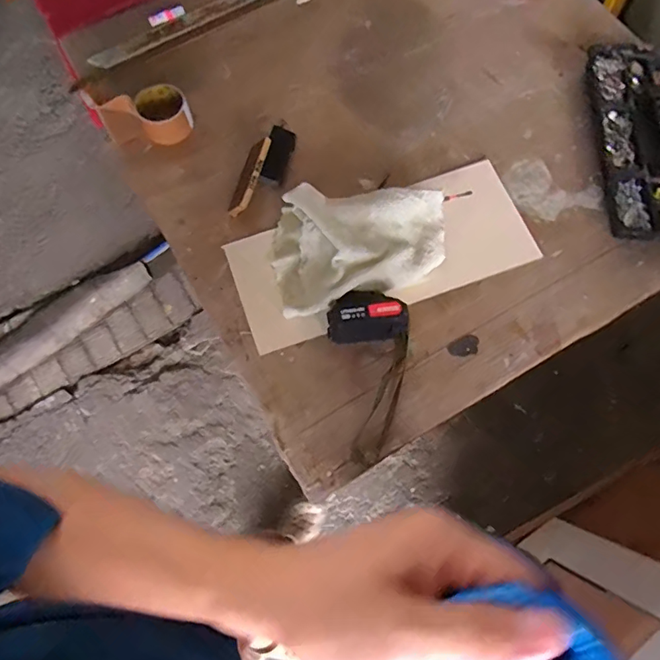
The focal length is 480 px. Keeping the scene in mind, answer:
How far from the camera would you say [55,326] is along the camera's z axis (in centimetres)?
150.6

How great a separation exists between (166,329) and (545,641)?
1492 mm

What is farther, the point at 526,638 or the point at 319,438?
the point at 319,438

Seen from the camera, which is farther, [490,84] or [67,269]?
[67,269]

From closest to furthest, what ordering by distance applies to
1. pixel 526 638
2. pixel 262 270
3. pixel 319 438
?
1. pixel 526 638
2. pixel 319 438
3. pixel 262 270

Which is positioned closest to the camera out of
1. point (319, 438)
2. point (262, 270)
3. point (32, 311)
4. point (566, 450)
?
point (319, 438)

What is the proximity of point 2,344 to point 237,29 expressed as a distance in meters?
1.185

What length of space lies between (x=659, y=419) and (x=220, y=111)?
139.0 cm

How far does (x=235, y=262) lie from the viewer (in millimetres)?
737

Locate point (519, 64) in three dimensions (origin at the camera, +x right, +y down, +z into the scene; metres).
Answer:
(0.335, -0.470, 0.858)

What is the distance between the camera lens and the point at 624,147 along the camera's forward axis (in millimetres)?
783

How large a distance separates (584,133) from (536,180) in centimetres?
13.0

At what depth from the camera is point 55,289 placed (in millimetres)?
1549

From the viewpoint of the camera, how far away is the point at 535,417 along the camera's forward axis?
1.384 m

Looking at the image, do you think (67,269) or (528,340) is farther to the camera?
(67,269)

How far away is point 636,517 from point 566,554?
0.188m

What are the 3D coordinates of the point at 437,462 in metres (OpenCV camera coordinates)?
(0.302, 0.372, 1.362)

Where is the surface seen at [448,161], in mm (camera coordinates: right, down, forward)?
(191, -274, 786)

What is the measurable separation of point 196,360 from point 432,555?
53.73 inches

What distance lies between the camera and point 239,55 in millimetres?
891

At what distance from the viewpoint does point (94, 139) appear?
1.734 metres

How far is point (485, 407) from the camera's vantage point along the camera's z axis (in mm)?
1417

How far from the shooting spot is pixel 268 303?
73.1 cm
